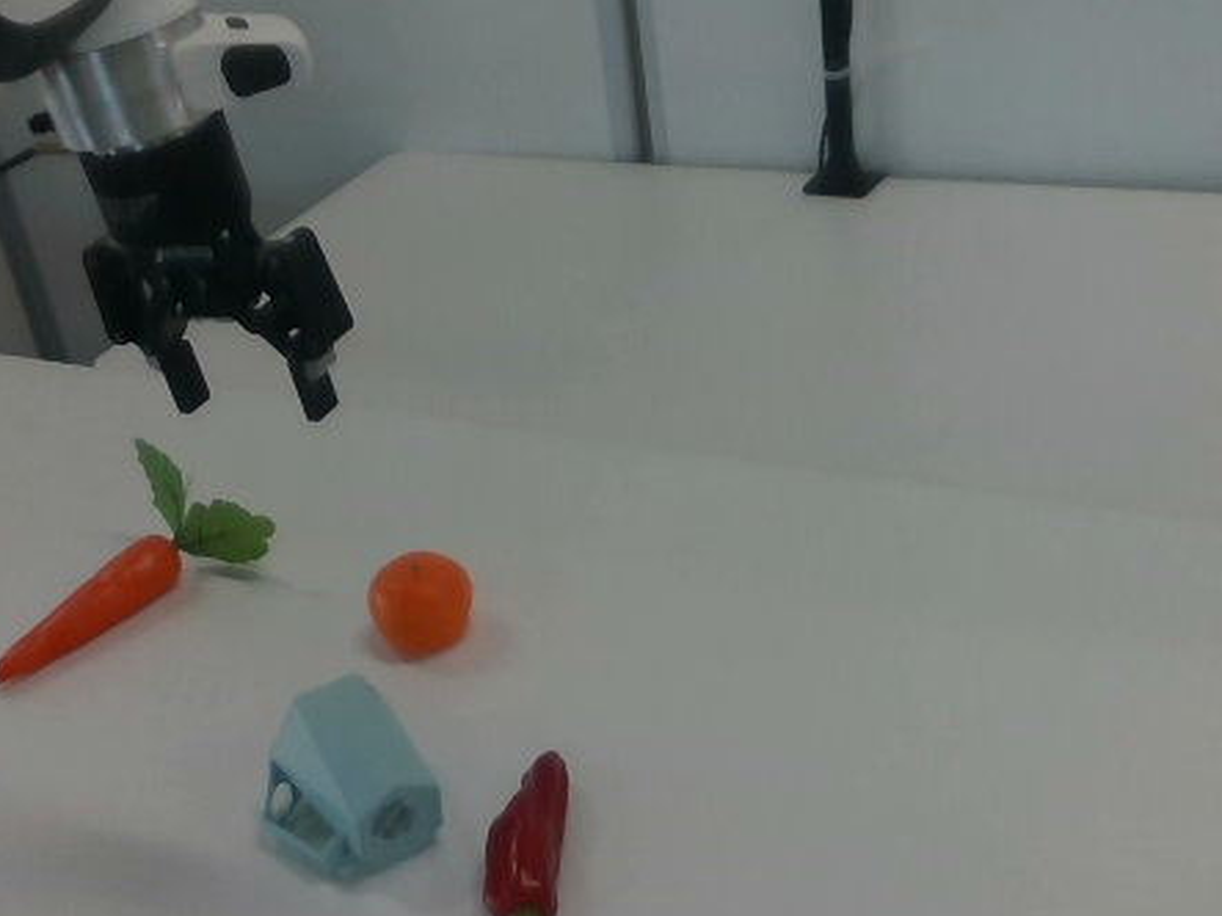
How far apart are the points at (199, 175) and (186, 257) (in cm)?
5.6
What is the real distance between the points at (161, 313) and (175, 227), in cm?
7.4
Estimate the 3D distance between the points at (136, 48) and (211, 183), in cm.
7.7
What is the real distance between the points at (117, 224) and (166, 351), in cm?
10.1
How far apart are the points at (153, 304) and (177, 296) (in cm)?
1.5
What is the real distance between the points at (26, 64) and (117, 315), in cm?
21.1
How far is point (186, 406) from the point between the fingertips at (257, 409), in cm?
4.4
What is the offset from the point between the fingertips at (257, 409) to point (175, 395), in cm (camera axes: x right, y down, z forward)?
-4.8, -0.8, 0.9
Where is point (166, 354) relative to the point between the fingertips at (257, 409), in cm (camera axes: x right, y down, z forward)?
-5.0, -3.0, -0.2
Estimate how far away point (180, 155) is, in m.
0.821
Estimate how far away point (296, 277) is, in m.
0.845
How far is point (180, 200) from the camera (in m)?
0.829
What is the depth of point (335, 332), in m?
0.868
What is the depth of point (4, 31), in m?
0.702
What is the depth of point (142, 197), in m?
0.826
